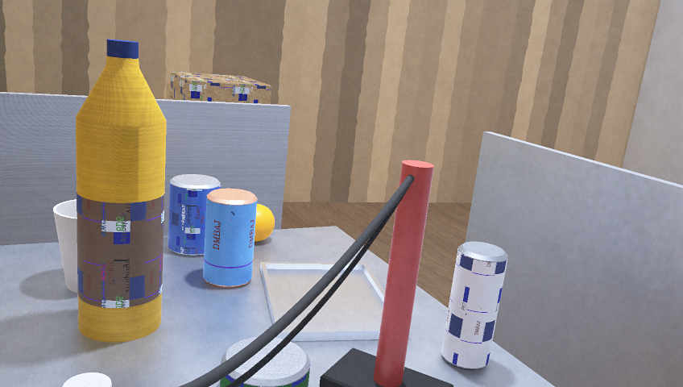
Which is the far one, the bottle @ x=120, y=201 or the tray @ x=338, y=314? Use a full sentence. Of the two, the bottle @ x=120, y=201 and the tray @ x=338, y=314, the farther is the tray.
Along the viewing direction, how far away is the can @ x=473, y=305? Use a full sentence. The depth of the can @ x=473, y=305 is 62.0 centimetres.
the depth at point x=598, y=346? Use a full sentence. Point x=598, y=346 lies at roughly 96.4 centimetres from the camera.
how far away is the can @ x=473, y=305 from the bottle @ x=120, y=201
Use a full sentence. From the bottle @ x=120, y=201 to the can @ x=473, y=305 it is 37.9 centimetres.
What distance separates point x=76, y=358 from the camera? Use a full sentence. From the lens, point x=76, y=358 is about 58.8 centimetres away.
